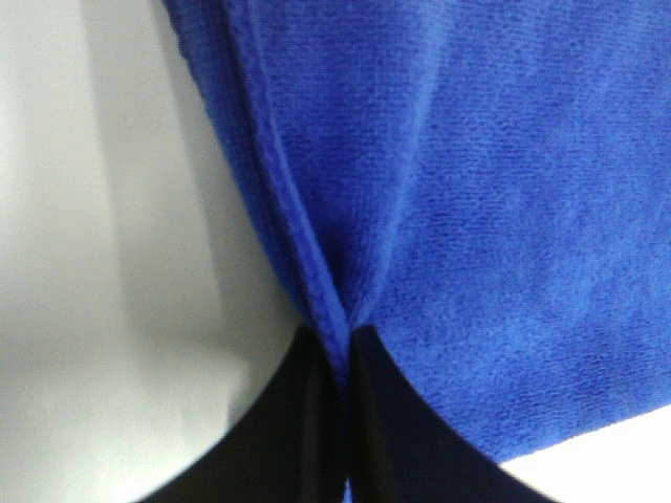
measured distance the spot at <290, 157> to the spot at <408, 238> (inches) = 1.5
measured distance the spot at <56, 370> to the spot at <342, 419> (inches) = 2.2
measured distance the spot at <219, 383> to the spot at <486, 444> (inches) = 3.2
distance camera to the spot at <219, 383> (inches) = 4.6
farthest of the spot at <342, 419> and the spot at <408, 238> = spot at <408, 238>
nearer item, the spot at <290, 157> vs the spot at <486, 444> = spot at <290, 157>
